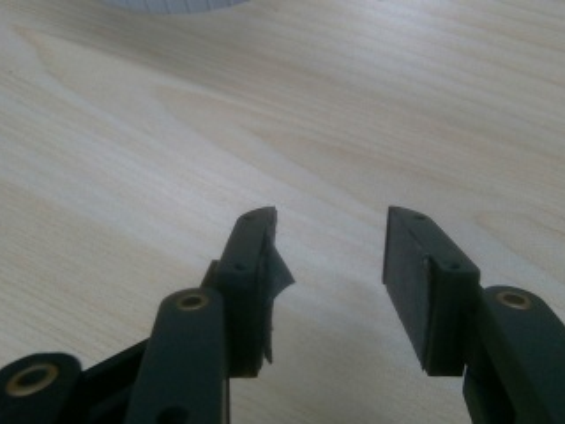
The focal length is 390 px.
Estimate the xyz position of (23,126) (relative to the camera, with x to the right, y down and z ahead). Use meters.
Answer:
(-0.115, -0.038, 0.174)

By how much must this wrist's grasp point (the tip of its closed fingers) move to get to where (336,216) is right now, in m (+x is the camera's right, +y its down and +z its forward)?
(0.009, -0.005, 0.040)

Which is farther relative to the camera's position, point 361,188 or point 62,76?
point 62,76

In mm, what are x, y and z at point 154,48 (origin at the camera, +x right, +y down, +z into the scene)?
(-61, -78, 184)

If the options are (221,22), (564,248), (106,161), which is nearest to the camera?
(564,248)

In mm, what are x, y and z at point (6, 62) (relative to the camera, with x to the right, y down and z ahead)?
(-132, -71, 187)

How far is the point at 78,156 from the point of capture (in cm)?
16.8

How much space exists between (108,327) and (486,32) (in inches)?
8.16

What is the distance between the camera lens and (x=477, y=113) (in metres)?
0.163

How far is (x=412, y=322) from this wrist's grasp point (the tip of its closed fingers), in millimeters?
37

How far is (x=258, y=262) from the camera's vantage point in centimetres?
7.9

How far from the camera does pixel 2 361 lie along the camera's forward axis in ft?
0.465

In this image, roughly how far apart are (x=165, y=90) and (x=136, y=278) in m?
0.085

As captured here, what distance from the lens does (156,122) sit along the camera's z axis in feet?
0.561

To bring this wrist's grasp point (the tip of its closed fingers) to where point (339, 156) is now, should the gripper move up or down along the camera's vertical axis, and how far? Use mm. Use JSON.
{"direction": "up", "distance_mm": 30}

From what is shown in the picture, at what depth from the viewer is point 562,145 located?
0.156 meters

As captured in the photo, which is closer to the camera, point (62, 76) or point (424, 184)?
point (424, 184)

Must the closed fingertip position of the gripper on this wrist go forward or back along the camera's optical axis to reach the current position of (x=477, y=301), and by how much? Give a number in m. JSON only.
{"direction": "back", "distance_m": 0.042}

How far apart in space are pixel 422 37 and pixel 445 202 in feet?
0.270

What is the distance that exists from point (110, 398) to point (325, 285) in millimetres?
92

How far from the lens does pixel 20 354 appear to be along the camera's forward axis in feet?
0.466

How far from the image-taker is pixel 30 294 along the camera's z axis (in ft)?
0.489

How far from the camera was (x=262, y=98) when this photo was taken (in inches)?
6.76

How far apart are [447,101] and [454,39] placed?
35 mm

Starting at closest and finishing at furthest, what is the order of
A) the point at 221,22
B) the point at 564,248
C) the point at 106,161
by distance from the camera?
the point at 564,248
the point at 106,161
the point at 221,22

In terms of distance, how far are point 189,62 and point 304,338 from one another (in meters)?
0.133
